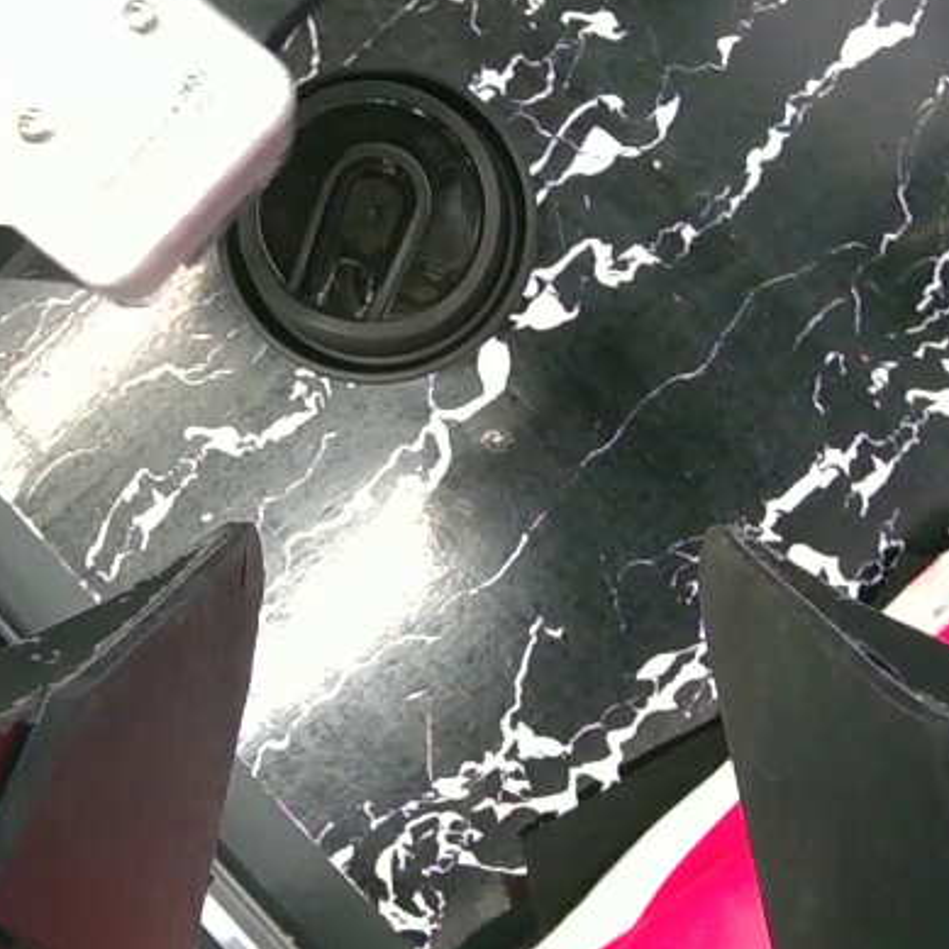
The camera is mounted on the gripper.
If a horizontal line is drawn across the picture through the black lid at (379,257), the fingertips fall below it.
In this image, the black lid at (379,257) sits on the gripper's left.
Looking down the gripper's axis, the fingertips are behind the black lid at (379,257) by 18.2 cm.
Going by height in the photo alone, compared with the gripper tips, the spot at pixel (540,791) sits lower.
